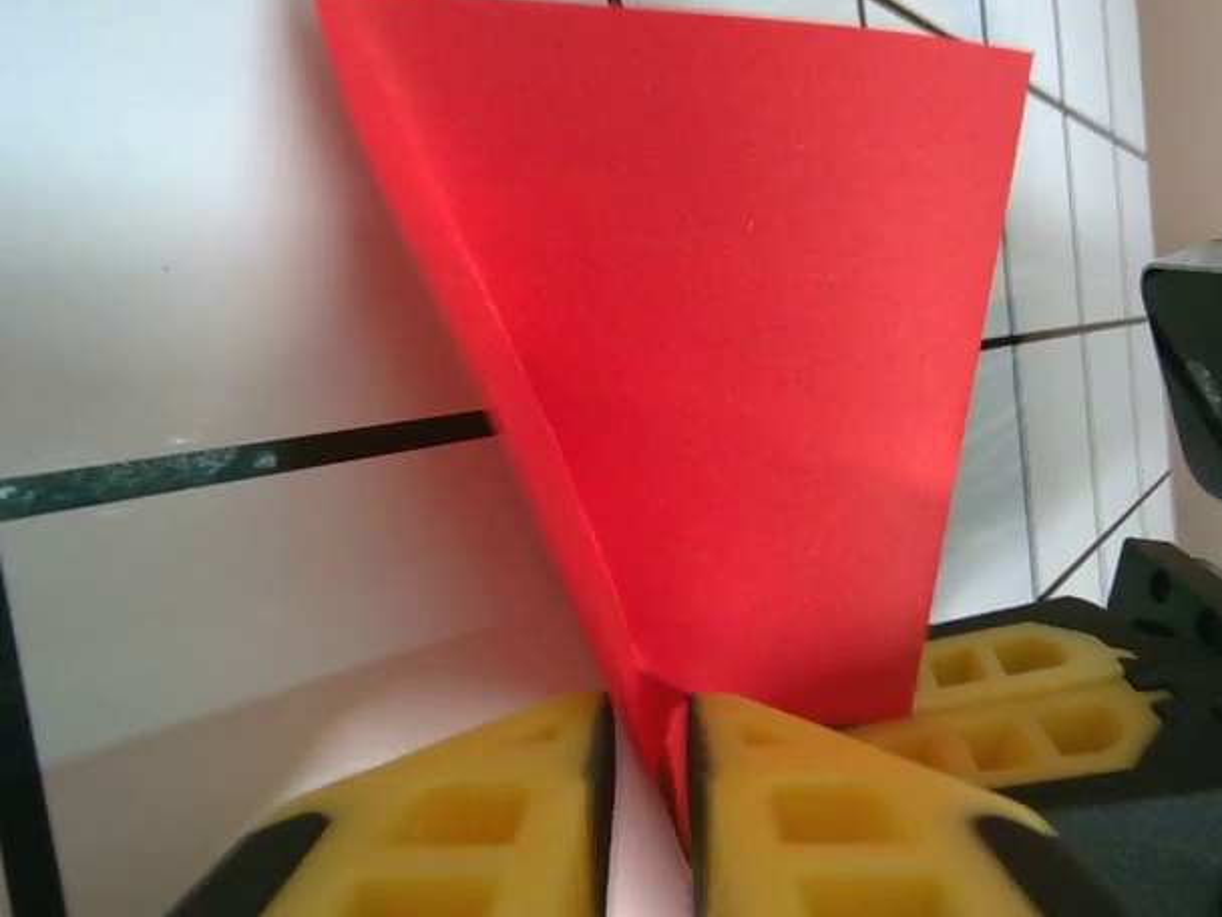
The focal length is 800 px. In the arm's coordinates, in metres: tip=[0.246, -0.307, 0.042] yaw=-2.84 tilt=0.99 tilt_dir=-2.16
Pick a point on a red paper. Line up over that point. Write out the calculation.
Red paper: at (704, 238)
Going straight down, the gripper lands at: (484, 690)
Error right in the picture: about 0.011 m
Error up in the picture: about 0.063 m
Picture right, in the arm's axes = (cos(yaw), sin(yaw)) = (cos(-2.84), sin(-2.84)) = (-0.955, -0.297)
Picture up, in the arm's axes = (-sin(yaw), cos(yaw)) = (0.297, -0.955)
Move = error right * picture right + error up * picture up = 0.011 * (-0.955, -0.297) + 0.063 * (0.297, -0.955) = (0.008, -0.063) m
Target = tip + move = (0.246, -0.307) + (0.008, -0.063) = (0.254, -0.370) m
Length of the move = sqrt(0.008^2 + (-0.063)^2) = 0.064 m
Lined up before the move (within 0.02 m)? 0.064 >= 0.02, so no
